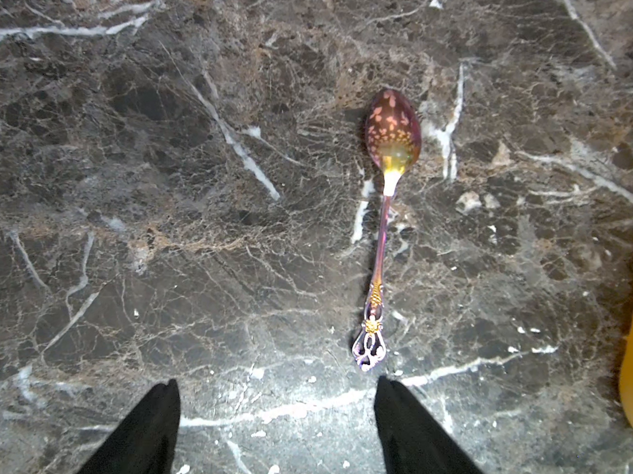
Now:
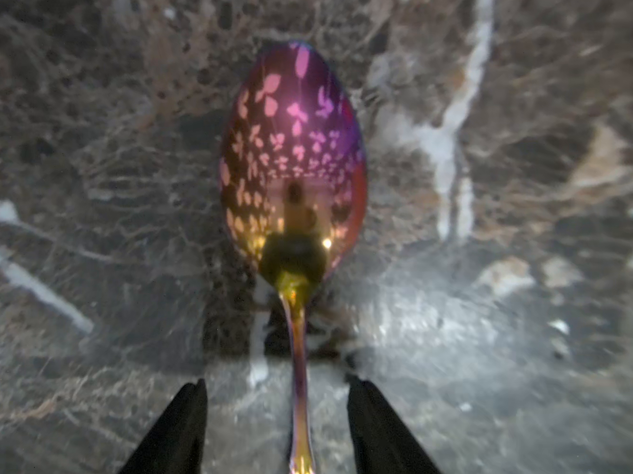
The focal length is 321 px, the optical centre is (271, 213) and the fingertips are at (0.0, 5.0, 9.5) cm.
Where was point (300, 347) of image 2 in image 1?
[385, 214]
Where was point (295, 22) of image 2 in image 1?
[395, 83]
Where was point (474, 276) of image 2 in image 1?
[457, 198]
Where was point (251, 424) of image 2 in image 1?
[347, 267]
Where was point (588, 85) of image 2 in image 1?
[495, 127]
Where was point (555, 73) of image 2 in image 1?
[484, 120]
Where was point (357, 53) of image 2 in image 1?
[416, 99]
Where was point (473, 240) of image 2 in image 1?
[456, 181]
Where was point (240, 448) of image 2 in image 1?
[339, 283]
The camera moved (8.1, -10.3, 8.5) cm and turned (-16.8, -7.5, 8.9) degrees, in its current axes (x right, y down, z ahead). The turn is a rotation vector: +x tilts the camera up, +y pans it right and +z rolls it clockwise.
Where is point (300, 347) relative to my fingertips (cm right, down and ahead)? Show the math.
Same point in image 1: (385, 214)
Lens distortion: small
Without the rotation = (385, 214) rotated by (16.8, 7.5, -8.9) degrees = (434, 91)
Disparity in y = 91 − 347 = -256 px
Pixels from centre = 91 − 213 = -122 px
Depth = (focal length × move down − pixels from centre × move ahead) / disparity = (321 × (-10.3) − (-122) × 8.5) / (-256) = (-3306.3 − (-1037)) / (-256) = -2269.3 / (-256) = 8.9 cm
Right of the camera ≈ 0.8 cm
Down from the camera ≈ 3.5 cm
Offset = (right, down, depth) − fingertips = (0.8, 3.5, 8.9) − (0.0, 5.0, 9.5) = (0.8, -1.5, -0.6) cm
If I closed now, would that point be between the fingertips? maybe
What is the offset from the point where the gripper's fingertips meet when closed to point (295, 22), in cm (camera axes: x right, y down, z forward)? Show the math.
Same point in image 1: (395, 83)
Lens distortion: small
Without the rotation = (395, 83) rotated by (16.8, 7.5, -8.9) degrees = (442, -89)
Disparity in x = 442 − 295 = 147 px
Pixels from centre = 442 − 271 = 171 px
Depth = (focal length × move right − pixels from centre × move ahead) / disparity = (321 × 8.1 − 171 × 8.5) / 147 = (2600.1 − 1453.5) / 147 = 1146.6 / 147 = 7.8 cm
Right of the camera ≈ 0.6 cm
Down from the camera ≈ -4.4 cm
Offset = (right, down, depth) − fingertips = (0.6, -4.4, 7.8) − (0.0, 5.0, 9.5) = (0.6, -9.4, -1.7) cm
If I closed now, would that point be between the fingertips? no
